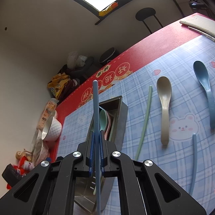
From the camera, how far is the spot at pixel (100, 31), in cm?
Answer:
89.3 cm
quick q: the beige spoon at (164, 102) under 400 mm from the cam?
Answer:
Yes
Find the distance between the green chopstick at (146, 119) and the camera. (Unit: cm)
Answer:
21.0 cm
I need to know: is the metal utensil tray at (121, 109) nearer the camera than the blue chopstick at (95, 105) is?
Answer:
No
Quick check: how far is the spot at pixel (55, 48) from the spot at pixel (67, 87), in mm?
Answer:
665 mm
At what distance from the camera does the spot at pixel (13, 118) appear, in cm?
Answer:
57.3 cm
